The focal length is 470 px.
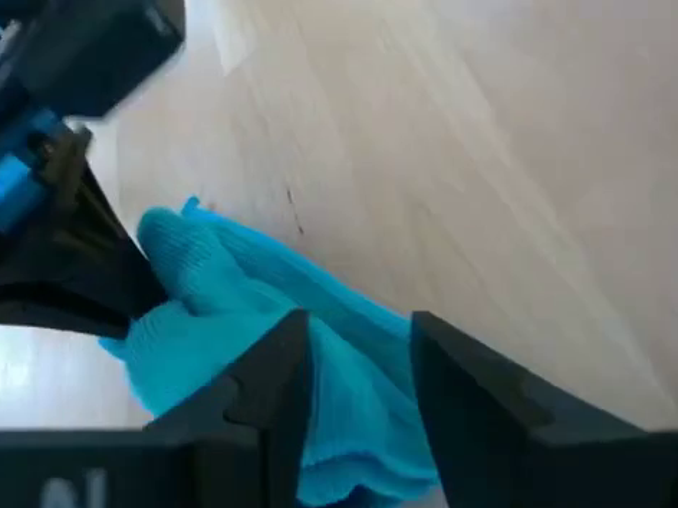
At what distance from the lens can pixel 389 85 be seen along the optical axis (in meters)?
0.15

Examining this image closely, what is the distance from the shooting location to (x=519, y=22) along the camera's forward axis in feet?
0.42

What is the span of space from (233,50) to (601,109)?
0.562ft

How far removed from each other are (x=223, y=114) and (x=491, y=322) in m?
0.16

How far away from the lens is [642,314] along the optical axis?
0.09m

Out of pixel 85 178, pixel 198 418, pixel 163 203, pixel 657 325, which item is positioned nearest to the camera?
pixel 198 418

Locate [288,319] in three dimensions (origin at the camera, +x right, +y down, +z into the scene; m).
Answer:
(-0.010, 0.013, 0.093)

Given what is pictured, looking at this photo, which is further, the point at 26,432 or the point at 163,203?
the point at 163,203

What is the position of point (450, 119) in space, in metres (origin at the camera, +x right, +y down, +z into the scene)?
(0.032, -0.038, 0.134)

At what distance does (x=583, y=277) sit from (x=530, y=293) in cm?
1.2

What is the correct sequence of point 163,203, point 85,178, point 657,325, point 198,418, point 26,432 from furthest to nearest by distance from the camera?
point 163,203 > point 85,178 > point 657,325 > point 198,418 > point 26,432

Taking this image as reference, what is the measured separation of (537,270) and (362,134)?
7.4 centimetres

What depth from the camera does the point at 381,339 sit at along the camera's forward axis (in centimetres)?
13.0

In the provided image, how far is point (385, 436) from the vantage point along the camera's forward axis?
117 mm

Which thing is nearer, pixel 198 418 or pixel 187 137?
pixel 198 418

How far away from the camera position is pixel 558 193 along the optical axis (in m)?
0.11

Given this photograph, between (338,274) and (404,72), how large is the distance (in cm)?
6.8

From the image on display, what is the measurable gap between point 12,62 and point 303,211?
0.297 feet

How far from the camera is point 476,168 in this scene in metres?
0.12

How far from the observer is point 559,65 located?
0.12 meters

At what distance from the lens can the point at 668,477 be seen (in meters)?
0.04

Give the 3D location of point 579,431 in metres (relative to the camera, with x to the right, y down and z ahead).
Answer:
(0.029, 0.021, 0.057)

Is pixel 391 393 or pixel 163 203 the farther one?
pixel 163 203
